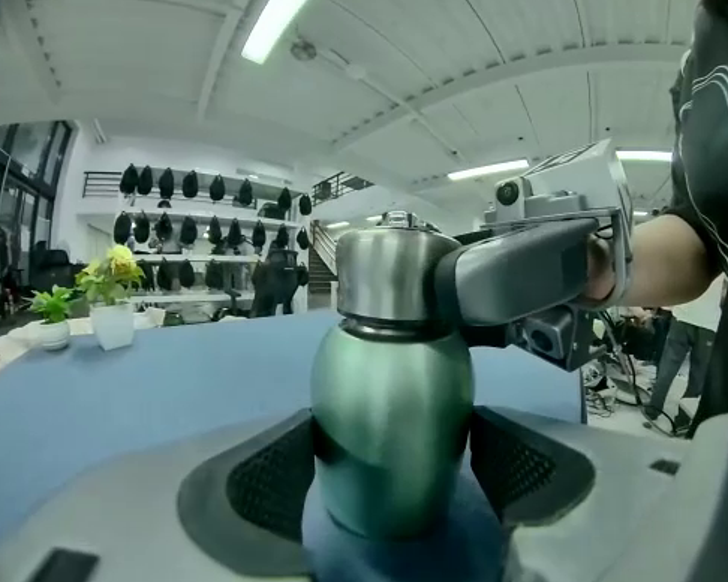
In the depth comparison of the spot at (417, 163) and the spot at (196, 422), the closer one is the spot at (196, 422).
The range from the camera to the spot at (447, 142) is 2.8 m.
Along the camera's viewing axis, the spot at (190, 288) is 1.9 m out.
From the viewpoint of this photo, the spot at (535, 139) is 2.2 m away.
The straight-line distance between the spot at (417, 163) and the spot at (474, 222) is 1.9 m.
